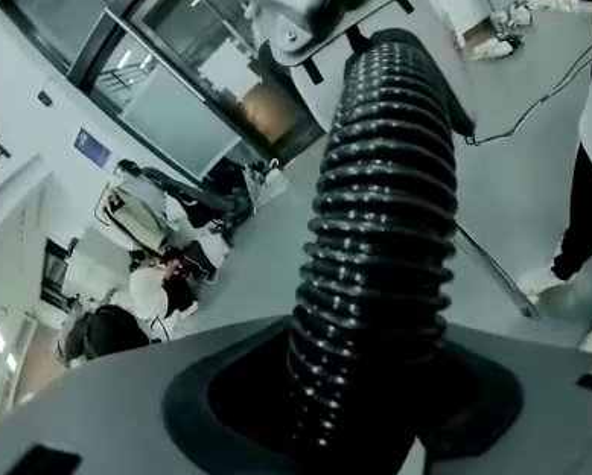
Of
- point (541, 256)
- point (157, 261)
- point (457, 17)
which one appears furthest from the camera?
point (157, 261)

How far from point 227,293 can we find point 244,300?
1.207 feet

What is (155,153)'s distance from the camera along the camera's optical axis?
269.3cm

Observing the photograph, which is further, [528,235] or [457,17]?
[457,17]

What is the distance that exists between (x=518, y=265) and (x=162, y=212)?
310.5 centimetres

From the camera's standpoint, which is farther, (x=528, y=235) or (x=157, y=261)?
(x=157, y=261)

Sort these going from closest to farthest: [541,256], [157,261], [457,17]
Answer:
[541,256]
[457,17]
[157,261]

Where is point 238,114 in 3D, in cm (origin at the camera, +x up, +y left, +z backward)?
(141.7, 72.8, -251.7)

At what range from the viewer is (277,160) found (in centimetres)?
287.8

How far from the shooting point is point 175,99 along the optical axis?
2.328m

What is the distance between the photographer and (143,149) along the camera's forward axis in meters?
2.549

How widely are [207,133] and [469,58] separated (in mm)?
3171

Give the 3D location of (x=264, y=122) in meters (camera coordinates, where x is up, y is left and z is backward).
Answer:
(1.370, 0.425, -2.608)

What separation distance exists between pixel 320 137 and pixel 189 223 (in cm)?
190.3

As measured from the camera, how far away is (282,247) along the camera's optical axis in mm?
2119

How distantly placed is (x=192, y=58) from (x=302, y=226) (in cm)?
215.6

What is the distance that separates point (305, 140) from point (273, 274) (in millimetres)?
1776

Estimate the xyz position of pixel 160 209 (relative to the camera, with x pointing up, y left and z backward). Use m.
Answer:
(0.278, 1.526, -2.493)

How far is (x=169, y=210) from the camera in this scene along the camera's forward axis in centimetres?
254.8

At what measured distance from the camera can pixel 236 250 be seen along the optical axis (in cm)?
277.7

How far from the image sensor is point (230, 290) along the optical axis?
2.426 m

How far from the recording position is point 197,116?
2.502m

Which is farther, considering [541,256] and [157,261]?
[157,261]
